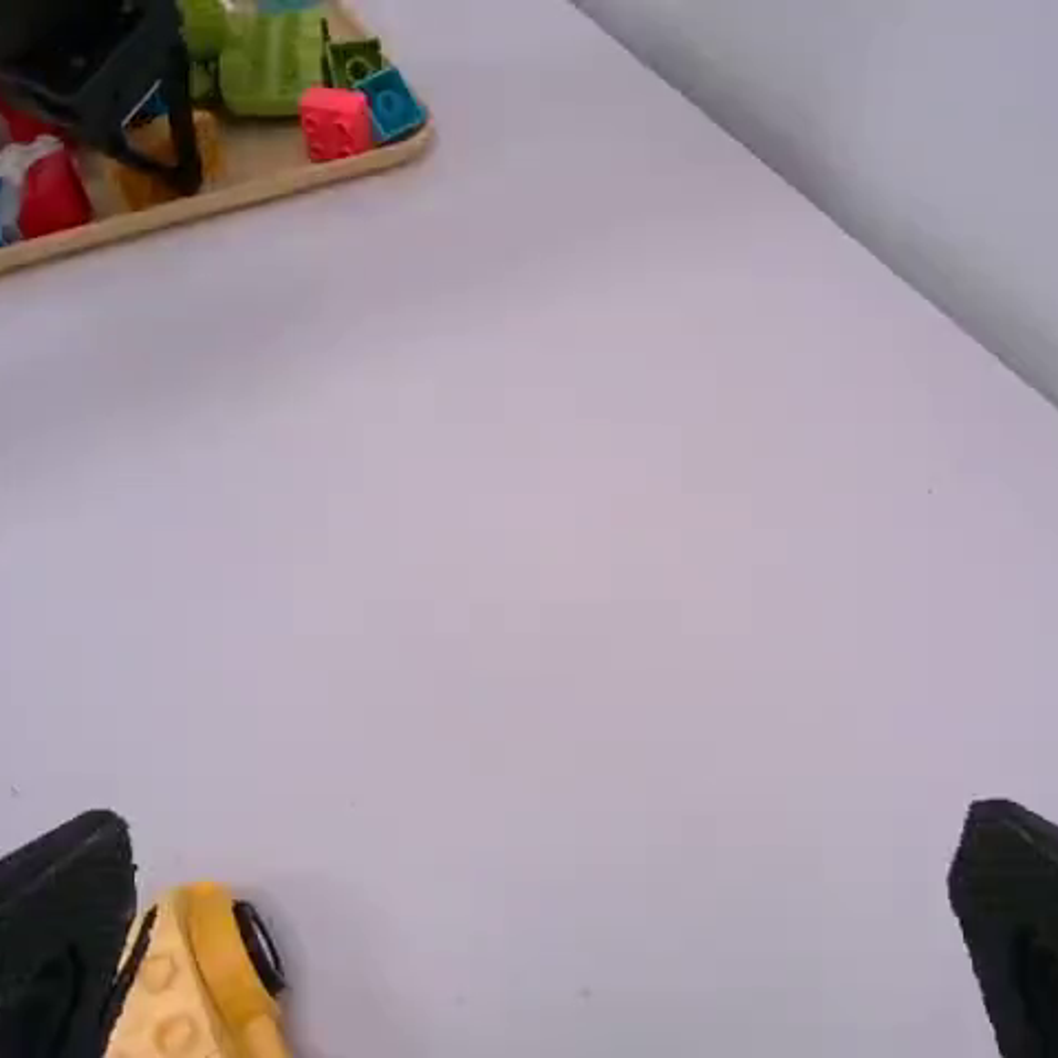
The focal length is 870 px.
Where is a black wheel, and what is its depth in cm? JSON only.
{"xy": [254, 931], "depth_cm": 23.8}
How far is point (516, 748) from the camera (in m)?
0.289
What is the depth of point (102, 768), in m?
0.280
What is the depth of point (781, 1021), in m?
0.244
